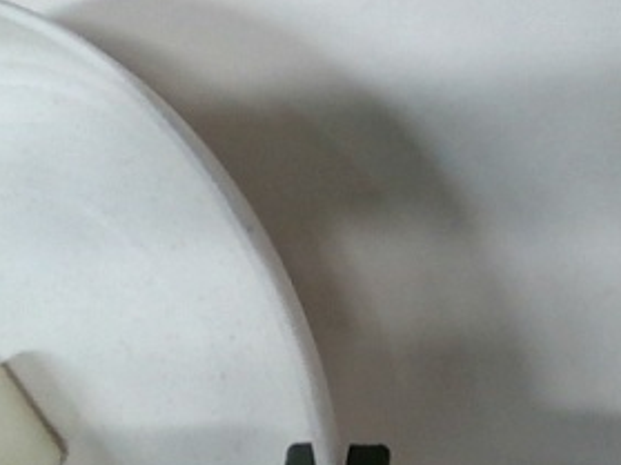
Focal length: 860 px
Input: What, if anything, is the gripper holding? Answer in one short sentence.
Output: Nothing can be seen held between the gripper's tips.
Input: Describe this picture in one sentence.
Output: A close view of part of a round white object like a plate on a pale surface, with soft shadows to its right, a cream-coloured item at the lower left and two dark gripper tips at the bottom edge.
Input: Need to know how much deeper pixel (101, 270) is than the spot at (568, 87).
Output: 4.8 cm
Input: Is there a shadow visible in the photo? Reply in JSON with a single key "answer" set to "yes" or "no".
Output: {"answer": "yes"}
